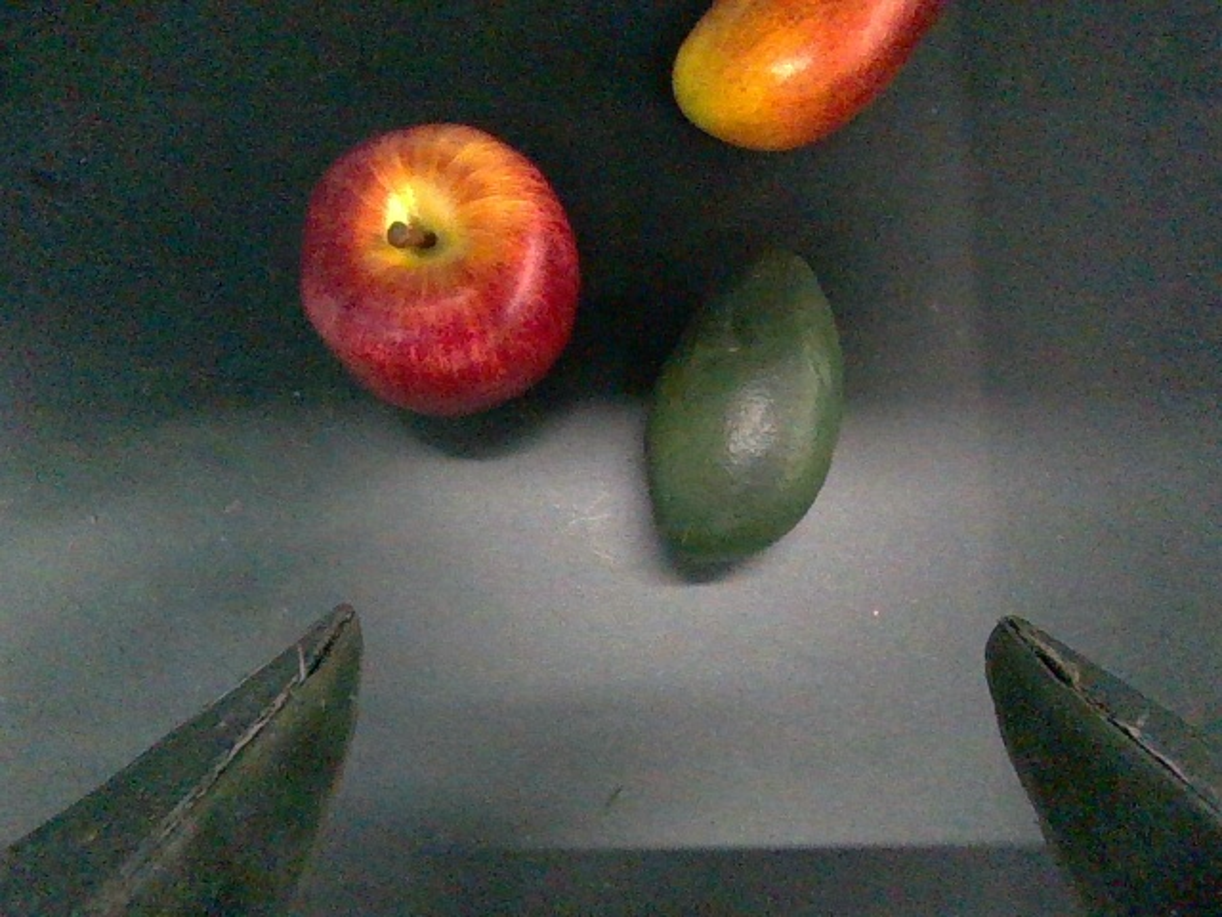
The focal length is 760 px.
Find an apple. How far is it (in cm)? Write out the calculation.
Pixel: (442, 268)
Edge pixels: (440, 125), (440, 415)
Size in pixels = 415 - 125 = 290 px
Physical size ≈ 7.7 cm
Distance = focal length * physical size / size in pixels = 760 * 7.7 / 290 = 20.2 cm
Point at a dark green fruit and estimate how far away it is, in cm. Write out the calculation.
Pixel: (745, 409)
Edge pixels: (653, 395), (837, 432)
Size in pixels = sqrt((837 - 653)^2 + (432 - 395)^2) = 188 px
Physical size ≈ 5.2 cm
Distance = focal length * physical size / size in pixels = 760 * 5.2 / 188 = 21.0 cm
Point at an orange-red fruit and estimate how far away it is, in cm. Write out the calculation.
Pixel: (802, 65)
Edge pixels: (673, 75), (896, 75)
Size in pixels = 896 - 673 = 223 px
Physical size ≈ 7.0 cm
Distance = focal length * physical size / size in pixels = 760 * 7.0 / 223 = 23.9 cm
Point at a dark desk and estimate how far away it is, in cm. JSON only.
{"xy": [537, 709], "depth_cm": 24.2}
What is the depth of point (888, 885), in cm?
23.4
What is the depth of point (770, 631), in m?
0.245
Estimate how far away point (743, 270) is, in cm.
22.4
